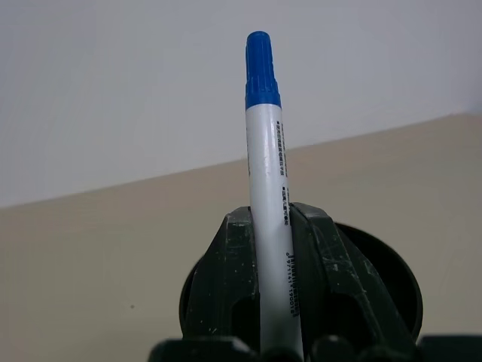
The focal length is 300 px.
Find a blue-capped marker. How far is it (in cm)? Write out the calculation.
Location: (265, 173)
Edge pixels: (250, 197), (288, 194)
Apparent span = √((288 - 250)² + (197 - 194)²) = 38 px
Real span ≈ 1.2 cm
Depth = focal length · real span / apparent span = 300 · 1.2 / 38 = 9.5 cm
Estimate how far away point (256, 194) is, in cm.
9.4
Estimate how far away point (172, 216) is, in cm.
41.3
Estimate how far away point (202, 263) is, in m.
0.070
